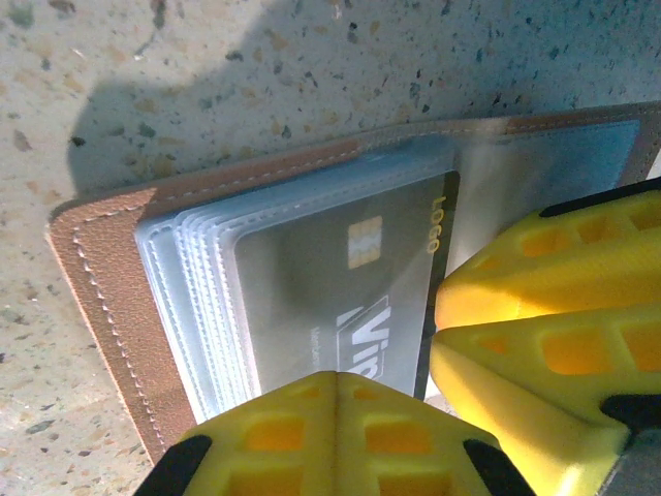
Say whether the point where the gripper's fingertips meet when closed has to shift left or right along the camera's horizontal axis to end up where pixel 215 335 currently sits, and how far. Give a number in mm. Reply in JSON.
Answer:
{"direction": "left", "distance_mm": 24}

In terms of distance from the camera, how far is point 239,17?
0.065 meters

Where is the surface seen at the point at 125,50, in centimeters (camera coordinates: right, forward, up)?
(-3.1, 5.9, 2.9)

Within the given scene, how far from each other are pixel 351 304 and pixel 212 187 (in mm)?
41

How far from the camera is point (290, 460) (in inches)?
2.30

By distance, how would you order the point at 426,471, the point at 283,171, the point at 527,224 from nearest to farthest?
1. the point at 426,471
2. the point at 283,171
3. the point at 527,224

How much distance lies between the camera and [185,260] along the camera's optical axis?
2.79 inches

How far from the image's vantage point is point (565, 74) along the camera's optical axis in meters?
0.119

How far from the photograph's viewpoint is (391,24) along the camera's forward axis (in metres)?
0.081

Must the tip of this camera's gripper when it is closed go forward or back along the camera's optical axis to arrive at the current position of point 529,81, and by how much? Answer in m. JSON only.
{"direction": "forward", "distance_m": 0.019}

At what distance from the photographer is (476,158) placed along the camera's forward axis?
9.8cm

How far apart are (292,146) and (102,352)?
0.180 ft

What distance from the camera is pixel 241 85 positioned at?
71mm

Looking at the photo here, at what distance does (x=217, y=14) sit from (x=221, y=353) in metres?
0.062

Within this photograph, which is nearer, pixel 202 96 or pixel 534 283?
pixel 202 96

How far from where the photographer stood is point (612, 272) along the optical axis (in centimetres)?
8.7

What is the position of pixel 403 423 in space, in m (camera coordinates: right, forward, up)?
(0.013, 0.070, -0.031)

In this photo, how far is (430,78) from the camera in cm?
9.2

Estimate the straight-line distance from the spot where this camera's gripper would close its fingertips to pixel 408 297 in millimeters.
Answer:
30

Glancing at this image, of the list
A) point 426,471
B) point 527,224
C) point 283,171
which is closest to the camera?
point 426,471

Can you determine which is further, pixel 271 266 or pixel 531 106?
pixel 531 106

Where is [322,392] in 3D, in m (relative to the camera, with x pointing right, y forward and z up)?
(-0.002, 0.079, -0.029)

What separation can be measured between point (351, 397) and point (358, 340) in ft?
0.079

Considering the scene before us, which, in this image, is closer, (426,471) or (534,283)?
(426,471)

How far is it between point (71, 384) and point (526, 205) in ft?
0.394

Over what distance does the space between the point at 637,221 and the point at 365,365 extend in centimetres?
7.5

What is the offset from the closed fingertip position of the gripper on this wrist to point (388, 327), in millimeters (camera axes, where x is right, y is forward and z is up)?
(14, 12, 14)
